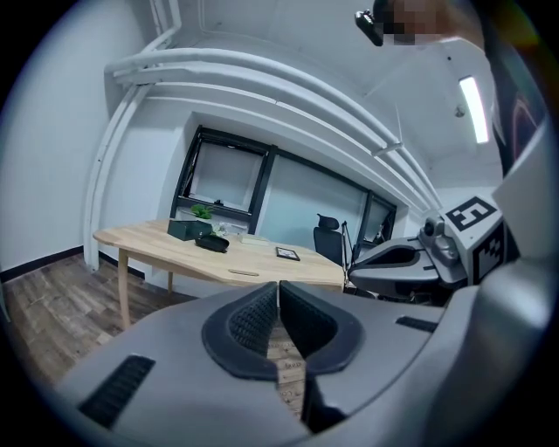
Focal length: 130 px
Estimate depth: the spot at pixel 307,203. In centimeters, please. -> 171.0 cm
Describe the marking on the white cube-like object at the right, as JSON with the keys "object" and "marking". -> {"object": "white cube-like object", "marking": "black and white square fiducial-style patterns on its faces"}
Can you measure the spot at 213,244 to the spot at pixel 283,253 (centimeters)? -> 45.3 cm
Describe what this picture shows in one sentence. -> A fisheye view from behind a gripper with two dark fingers shows a white-walled room with a light wooden table holding a few dark items and a green plant, dark-framed windows, a black chair and a second grey device with a marker cube on the right.
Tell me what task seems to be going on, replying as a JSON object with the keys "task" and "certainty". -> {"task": "unclear; the gripper is empty and faces a table with a few items on it, perhaps before picking something up", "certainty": "low"}
how far away is the spot at 213,244 from the camera in this shot
In centimeters, please. -> 60.7 cm
